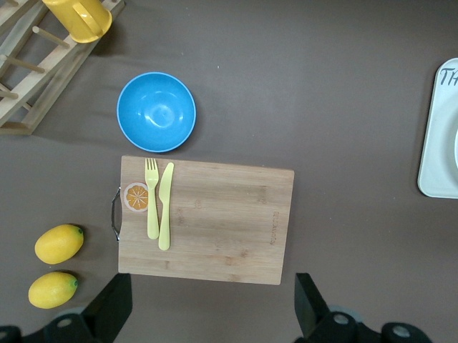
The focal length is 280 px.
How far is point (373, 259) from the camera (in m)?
0.574
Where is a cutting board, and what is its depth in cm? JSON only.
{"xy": [230, 209], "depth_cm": 54.0}
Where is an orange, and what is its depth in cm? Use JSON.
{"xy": [136, 192], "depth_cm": 52.8}
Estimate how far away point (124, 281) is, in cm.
14.1
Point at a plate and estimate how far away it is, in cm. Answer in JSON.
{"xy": [156, 106], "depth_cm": 50.8}
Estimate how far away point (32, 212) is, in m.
0.546
